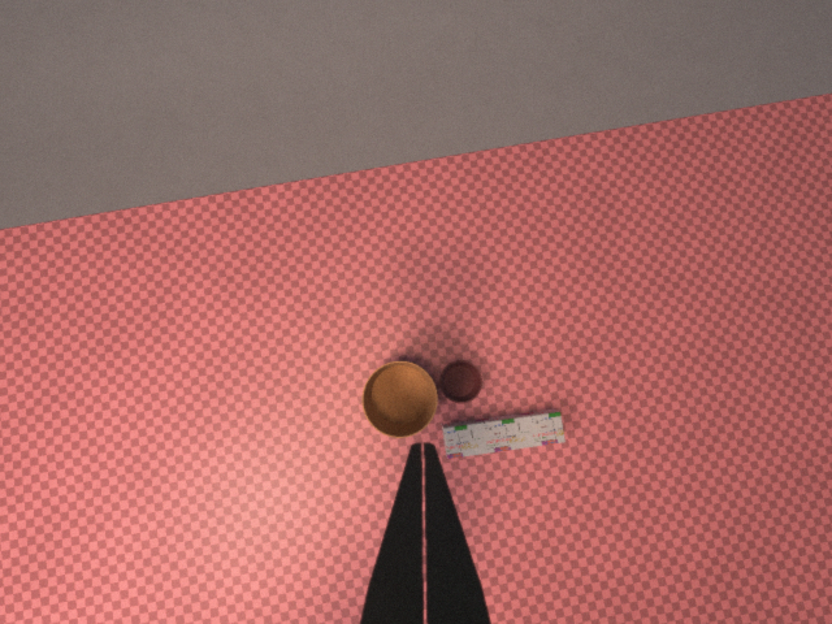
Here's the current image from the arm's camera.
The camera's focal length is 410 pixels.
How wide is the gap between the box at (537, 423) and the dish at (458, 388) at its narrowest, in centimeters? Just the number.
2.3
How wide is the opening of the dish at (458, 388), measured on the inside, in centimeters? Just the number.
4.7
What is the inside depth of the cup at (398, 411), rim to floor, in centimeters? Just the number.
6.0
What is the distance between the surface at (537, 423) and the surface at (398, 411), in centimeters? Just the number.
16.0
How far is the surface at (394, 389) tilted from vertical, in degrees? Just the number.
90
